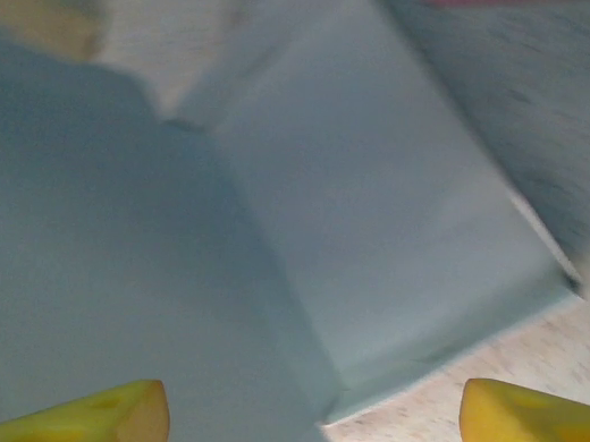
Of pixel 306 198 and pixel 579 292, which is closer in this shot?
pixel 579 292

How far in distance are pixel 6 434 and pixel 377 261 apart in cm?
18.6

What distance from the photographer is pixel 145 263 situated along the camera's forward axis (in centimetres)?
17.6

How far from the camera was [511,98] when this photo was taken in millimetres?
203

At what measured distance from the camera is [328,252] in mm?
246

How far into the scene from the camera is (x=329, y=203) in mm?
247

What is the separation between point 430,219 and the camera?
0.219 metres

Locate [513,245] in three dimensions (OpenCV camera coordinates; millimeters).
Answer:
(100, 11, 200)

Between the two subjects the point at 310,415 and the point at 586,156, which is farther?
the point at 310,415

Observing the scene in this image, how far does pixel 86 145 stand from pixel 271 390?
13.3 centimetres

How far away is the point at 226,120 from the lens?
28.4 cm

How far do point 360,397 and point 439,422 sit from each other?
0.135 ft

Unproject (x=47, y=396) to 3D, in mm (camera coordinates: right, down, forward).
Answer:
(-70, 50, 125)

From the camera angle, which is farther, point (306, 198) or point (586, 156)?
point (306, 198)

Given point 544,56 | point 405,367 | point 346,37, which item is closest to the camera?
point 544,56

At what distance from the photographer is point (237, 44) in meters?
0.280

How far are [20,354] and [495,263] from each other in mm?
189

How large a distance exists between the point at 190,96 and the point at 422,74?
0.154m

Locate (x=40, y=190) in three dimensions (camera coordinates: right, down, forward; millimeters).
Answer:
(-90, -11, 159)

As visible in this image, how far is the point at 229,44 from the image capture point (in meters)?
0.283

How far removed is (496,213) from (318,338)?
0.115 meters

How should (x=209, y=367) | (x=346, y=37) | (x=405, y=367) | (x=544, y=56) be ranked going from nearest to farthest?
1. (x=209, y=367)
2. (x=544, y=56)
3. (x=405, y=367)
4. (x=346, y=37)

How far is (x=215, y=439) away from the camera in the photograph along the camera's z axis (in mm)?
157
